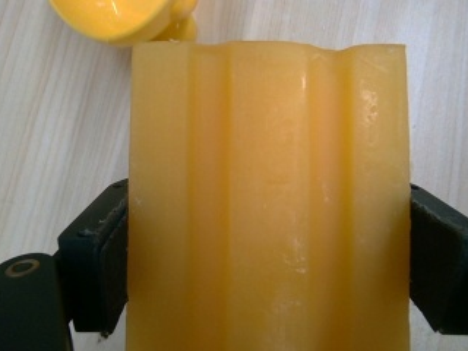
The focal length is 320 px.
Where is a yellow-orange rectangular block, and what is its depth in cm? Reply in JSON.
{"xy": [268, 263], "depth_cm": 7.3}
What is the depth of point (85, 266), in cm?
6.5
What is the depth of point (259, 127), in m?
0.07
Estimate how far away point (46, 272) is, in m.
0.06
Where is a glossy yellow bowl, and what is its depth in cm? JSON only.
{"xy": [122, 22], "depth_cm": 12.4}
